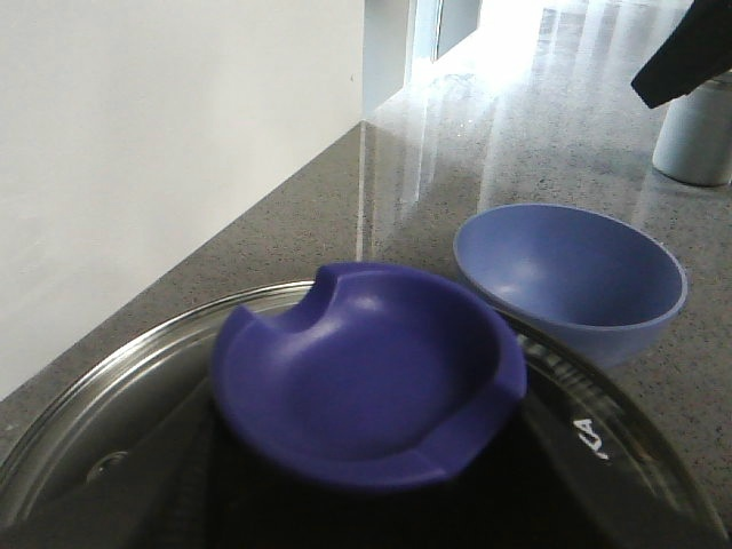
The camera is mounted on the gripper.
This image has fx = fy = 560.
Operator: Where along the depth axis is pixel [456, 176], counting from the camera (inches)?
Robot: 25.0 in
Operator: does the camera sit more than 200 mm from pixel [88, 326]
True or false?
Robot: true
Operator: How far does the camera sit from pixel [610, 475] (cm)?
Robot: 8.2 cm
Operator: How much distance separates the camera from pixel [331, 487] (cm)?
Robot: 9.6 cm
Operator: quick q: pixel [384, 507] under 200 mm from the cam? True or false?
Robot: true
